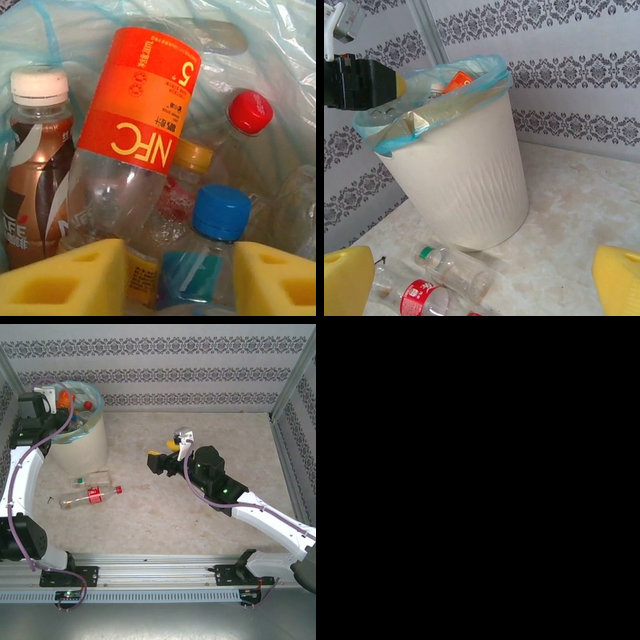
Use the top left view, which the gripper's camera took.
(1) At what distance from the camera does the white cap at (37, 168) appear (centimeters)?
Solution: 20.9 cm
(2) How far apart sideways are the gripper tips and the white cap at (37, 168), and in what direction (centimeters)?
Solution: Left: 8.6 cm
